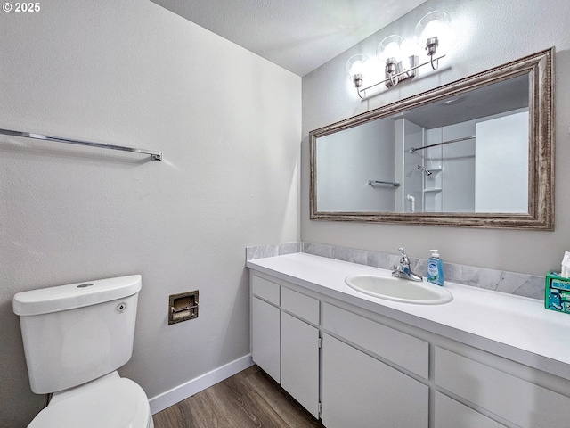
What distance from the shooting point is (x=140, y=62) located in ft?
4.26

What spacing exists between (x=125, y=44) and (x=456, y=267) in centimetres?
204

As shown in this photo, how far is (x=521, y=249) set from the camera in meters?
1.05

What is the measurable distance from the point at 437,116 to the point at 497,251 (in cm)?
73

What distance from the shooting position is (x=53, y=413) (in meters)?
0.84

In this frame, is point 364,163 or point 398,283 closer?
point 398,283

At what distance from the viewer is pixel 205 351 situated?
5.14 ft

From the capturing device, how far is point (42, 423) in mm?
790

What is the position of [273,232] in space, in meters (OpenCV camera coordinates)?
(-0.09, 0.14, 1.91)

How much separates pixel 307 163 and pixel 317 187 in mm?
233

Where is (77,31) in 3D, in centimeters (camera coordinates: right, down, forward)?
(-97, -85, 113)

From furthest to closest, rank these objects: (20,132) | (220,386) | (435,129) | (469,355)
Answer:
(220,386), (435,129), (20,132), (469,355)

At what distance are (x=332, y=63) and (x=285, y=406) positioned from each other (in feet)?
7.59

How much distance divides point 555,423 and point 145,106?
197 centimetres

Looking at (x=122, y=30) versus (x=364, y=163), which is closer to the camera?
(x=122, y=30)

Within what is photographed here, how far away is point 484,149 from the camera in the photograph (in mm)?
1152

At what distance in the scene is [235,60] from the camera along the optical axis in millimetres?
1656

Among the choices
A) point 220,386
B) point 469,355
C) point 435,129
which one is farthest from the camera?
point 220,386

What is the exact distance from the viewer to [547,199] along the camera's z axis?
0.98 meters

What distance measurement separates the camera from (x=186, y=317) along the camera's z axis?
1475 millimetres

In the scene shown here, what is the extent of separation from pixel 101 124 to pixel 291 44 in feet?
4.17

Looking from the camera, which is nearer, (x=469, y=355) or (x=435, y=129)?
(x=469, y=355)

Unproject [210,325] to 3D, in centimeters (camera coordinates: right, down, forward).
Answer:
(-49, 72, 158)
